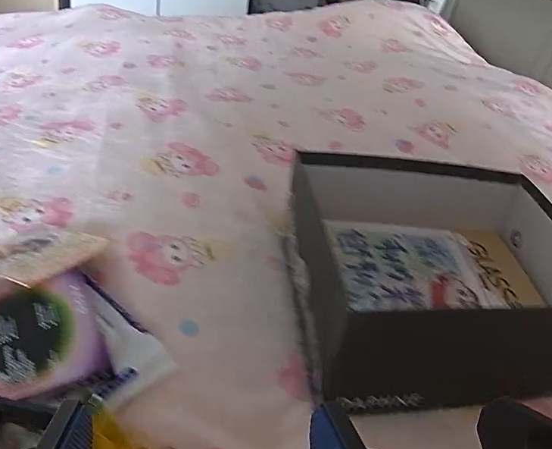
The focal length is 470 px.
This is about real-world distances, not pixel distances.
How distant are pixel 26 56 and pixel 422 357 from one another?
0.963m

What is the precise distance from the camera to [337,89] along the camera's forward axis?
3.077 ft

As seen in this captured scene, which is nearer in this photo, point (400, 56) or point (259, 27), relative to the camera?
point (400, 56)

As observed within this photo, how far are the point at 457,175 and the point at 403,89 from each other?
1.442 ft

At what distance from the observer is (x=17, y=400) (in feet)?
0.830

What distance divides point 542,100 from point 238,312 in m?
0.872

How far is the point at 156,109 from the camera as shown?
0.710 meters

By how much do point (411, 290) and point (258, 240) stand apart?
0.170 meters

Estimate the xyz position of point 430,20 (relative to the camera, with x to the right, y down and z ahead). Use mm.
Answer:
(461, -595, 1209)

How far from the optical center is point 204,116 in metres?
0.718

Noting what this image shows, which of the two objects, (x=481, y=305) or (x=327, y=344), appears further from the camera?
(x=481, y=305)

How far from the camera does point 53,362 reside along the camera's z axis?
0.291 meters

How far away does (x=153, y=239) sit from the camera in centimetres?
46.1

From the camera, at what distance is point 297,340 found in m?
0.391

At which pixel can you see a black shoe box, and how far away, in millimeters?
[466,358], 328 millimeters

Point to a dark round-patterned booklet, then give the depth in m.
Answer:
[20,343], 0.297 m

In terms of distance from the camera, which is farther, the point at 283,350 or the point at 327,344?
the point at 283,350

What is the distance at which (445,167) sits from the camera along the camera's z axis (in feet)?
1.677

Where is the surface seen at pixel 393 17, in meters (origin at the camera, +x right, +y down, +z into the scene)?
(0.342, -0.581, 1.186)
